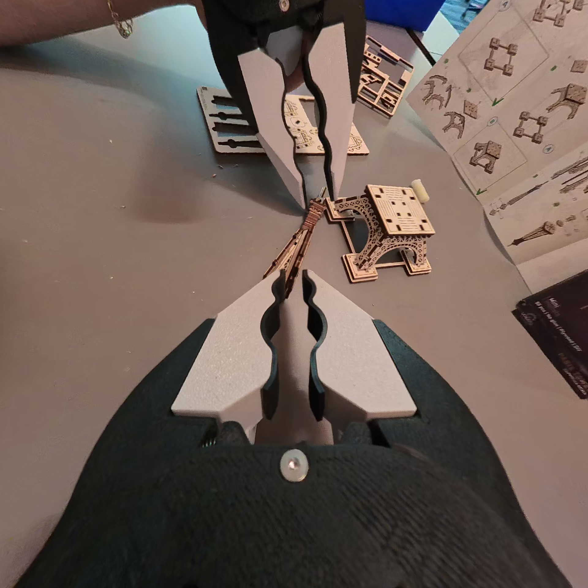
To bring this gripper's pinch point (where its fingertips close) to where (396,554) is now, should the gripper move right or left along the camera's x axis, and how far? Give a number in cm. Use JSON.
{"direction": "right", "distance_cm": 1.6}

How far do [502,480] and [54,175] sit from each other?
26.5 cm

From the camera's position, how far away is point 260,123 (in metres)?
0.168

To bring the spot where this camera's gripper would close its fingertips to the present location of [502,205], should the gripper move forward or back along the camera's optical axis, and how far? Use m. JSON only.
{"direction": "forward", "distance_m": 0.120}

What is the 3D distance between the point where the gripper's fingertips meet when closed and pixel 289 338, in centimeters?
4.7

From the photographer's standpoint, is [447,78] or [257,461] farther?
[447,78]

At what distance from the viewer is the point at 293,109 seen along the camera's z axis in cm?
26.6

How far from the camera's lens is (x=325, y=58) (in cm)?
15.6

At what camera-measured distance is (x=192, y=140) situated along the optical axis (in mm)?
214

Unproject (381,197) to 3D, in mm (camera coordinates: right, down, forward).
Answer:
(68, -75, 192)

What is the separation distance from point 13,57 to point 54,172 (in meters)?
0.126

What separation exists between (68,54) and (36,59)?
2.5 cm

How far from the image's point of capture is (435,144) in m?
0.323

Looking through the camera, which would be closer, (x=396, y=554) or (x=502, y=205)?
(x=396, y=554)

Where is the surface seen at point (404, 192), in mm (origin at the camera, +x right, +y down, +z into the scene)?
(91, -84, 204)

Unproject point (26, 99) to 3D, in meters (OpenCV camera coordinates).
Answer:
(-0.201, -0.146, 0.186)

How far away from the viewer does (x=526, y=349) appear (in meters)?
0.220

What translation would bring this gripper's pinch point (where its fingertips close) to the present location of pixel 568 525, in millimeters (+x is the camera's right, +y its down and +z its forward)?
(184, 170, 13)

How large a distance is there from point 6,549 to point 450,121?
1.598 feet

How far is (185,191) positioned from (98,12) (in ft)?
0.496

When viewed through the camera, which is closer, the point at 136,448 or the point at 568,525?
the point at 136,448

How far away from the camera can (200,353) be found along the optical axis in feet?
0.260

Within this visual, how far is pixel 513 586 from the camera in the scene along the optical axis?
0.120ft

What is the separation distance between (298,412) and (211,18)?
235 mm

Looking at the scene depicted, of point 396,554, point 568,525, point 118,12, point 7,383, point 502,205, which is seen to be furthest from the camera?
point 502,205

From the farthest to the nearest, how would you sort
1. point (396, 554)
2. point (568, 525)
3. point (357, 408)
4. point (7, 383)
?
point (568, 525) → point (7, 383) → point (357, 408) → point (396, 554)

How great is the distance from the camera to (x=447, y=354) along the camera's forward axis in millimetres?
196
